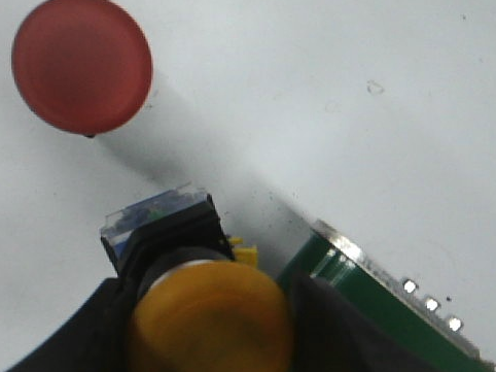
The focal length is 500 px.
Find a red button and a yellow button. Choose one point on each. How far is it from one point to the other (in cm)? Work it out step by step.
Red button: pixel (82, 64), depth ≈ 14.0 cm
Yellow button: pixel (211, 338), depth ≈ 10.6 cm
Offset in the image plane ≈ 7.5 cm
Depth offset = 14.0 − 10.6 = 3.4 cm
Distance = √(offset in the image plane² + depth offset²) = √(7.5² + 3.4²) = 8.2 cm
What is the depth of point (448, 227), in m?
0.268
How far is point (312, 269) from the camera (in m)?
0.180
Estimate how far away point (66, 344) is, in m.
0.089
